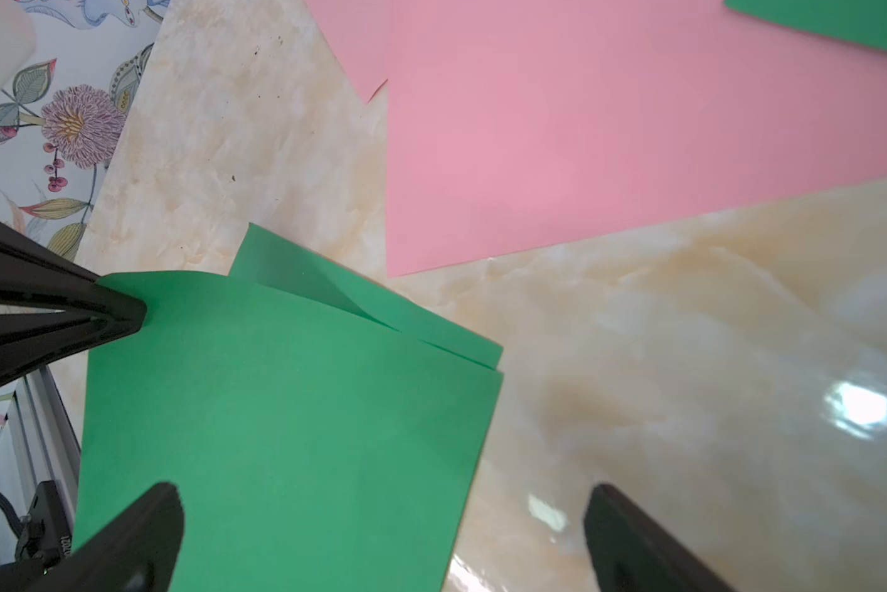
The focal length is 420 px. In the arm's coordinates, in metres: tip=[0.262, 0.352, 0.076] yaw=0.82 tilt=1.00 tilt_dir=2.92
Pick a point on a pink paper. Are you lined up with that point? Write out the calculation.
Pink paper: pixel (595, 105)
Going straight down, the gripper lands at: (500, 490)
Offset right in the image ≈ 0.049 m
Offset up in the image ≈ 0.121 m
Image right, in the arm's axes = (cos(yaw), sin(yaw)) = (cos(0.82), sin(0.82)) = (0.682, 0.731)
Image up, in the arm's axes = (-sin(yaw), cos(yaw)) = (-0.731, 0.682)
Move = offset right × image right + offset up × image up = 0.049 × (0.682, 0.731) + 0.121 × (-0.731, 0.682) = (-0.055, 0.118) m
Target = tip + move = (0.262, 0.352) + (-0.055, 0.118) = (0.207, 0.470) m
Distance to move = √((-0.055)² + 0.118²) = 0.130 m
Lined up (within 0.02 m)? 0.130 ≥ 0.02, so no
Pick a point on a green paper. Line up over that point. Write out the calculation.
Green paper: pixel (311, 424)
Going straight down, the gripper lands at: (500, 490)
Offset right in the image ≈ -0.084 m
Offset up in the image ≈ 0.020 m
Image right, in the arm's axes = (cos(yaw), sin(yaw)) = (cos(0.82), sin(0.82)) = (0.682, 0.731)
Image up, in the arm's axes = (-sin(yaw), cos(yaw)) = (-0.731, 0.682)
Move = offset right × image right + offset up × image up = -0.084 × (0.682, 0.731) + 0.020 × (-0.731, 0.682) = (-0.072, -0.048) m
Target = tip + move = (0.262, 0.352) + (-0.072, -0.048) = (0.190, 0.304) m
Distance to move = √((-0.072)² + (-0.048)²) = 0.087 m
Lined up to begin with (within 0.02 m)? 0.087 ≥ 0.02, so no
